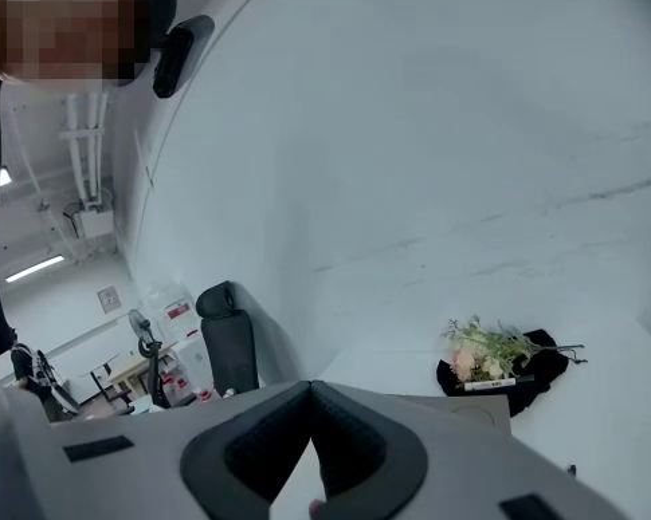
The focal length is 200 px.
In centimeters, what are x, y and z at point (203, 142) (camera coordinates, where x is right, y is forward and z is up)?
(-55.9, 79.7, 56.9)

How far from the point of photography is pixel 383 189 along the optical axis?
48.1 centimetres

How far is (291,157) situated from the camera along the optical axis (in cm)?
58.8

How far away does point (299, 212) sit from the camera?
62.8 cm

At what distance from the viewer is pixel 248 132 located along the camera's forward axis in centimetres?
64.2

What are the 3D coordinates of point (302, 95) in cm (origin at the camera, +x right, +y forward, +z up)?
(-5.7, 50.7, 48.0)

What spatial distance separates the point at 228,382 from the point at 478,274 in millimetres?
1194

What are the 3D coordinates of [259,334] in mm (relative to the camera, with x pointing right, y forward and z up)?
(-338, 960, -383)

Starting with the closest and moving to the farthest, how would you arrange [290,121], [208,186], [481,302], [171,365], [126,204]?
[481,302] < [290,121] < [208,186] < [171,365] < [126,204]

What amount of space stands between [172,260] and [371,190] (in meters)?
1.67

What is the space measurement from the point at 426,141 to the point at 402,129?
2.42 inches

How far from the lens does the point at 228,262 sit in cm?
92.6

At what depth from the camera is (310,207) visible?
60.2 cm

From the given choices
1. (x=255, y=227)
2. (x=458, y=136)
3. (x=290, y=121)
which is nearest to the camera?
(x=458, y=136)

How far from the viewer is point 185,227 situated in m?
1.10

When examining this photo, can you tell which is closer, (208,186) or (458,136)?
(458,136)

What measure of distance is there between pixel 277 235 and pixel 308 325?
1.173ft

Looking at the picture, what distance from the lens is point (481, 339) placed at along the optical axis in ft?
1.14

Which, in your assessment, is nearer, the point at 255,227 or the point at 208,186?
the point at 255,227

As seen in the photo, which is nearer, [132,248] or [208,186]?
[208,186]

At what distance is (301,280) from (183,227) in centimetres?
97.5

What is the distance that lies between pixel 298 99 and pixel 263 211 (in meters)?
0.38

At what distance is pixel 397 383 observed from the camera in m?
0.44
